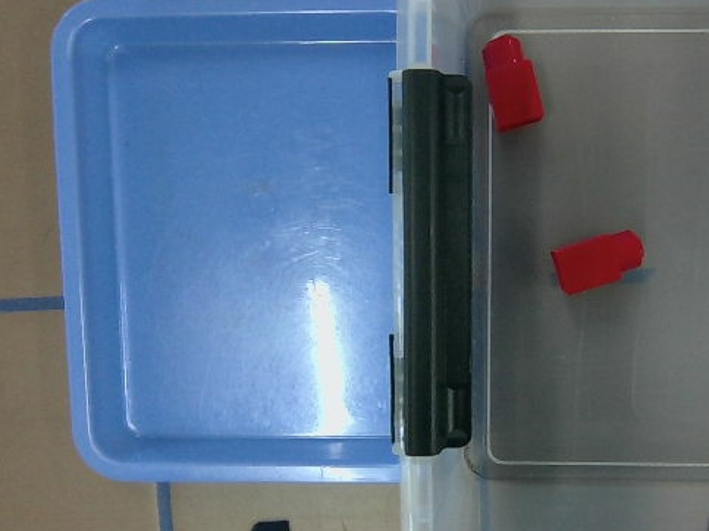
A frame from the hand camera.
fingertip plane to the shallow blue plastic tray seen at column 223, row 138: 34 cm
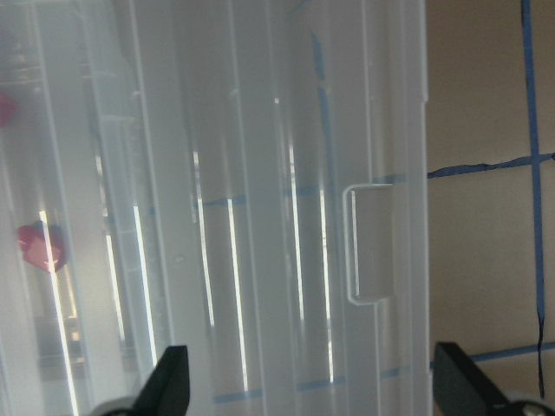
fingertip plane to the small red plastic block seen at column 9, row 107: 28 cm
